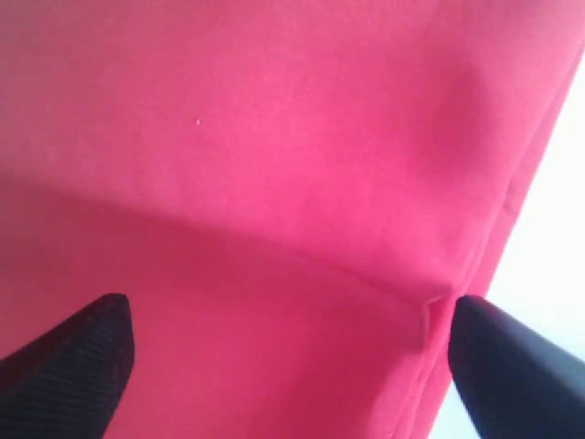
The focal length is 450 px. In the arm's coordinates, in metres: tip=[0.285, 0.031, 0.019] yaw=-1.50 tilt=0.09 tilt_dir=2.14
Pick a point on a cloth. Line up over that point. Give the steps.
Cloth: pixel (293, 176)
Spot straight below the gripper: (300, 274)
Error right in the image ~ -0.003 m
Error up in the image ~ 0.032 m
Image right, in the arm's axes = (cos(yaw), sin(yaw)) = (cos(-1.50), sin(-1.50)) = (0.071, -0.997)
Image up, in the arm's axes = (-sin(yaw), cos(yaw)) = (0.997, 0.071)
Move = error right * image right + error up * image up = -0.003 * (0.071, -0.997) + 0.032 * (0.997, 0.071) = (0.032, 0.005) m
Goal = tip + move = (0.285, 0.031) + (0.032, 0.005) = (0.317, 0.036) m
Distance to move = sqrt(0.032**2 + 0.005**2) = 0.032 m
Lined up already (within 0.02 m)? 0.032 >= 0.02, so no
